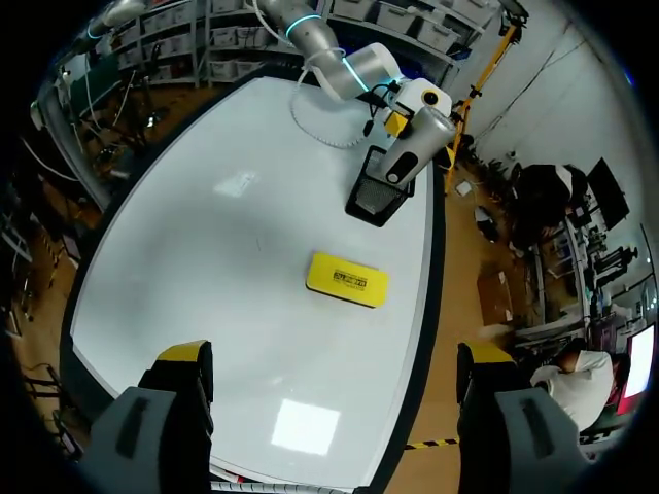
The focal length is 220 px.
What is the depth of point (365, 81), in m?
0.344
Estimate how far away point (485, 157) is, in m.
1.998
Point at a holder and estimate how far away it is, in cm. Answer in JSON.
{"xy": [373, 197], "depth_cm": 30.7}
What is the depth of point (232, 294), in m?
0.266
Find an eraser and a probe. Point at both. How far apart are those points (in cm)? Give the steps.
Eraser: at (347, 281), depth ~ 28.4 cm
Probe: at (411, 154), depth ~ 22.5 cm
Difference in the image plane ~ 16.9 cm
Depth difference = 28.4 - 22.5 = 5.9 cm
Distance = sqrt(difference in the image plane**2 + depth difference**2) = sqrt(16.9**2 + 5.9**2) = 17.9 cm
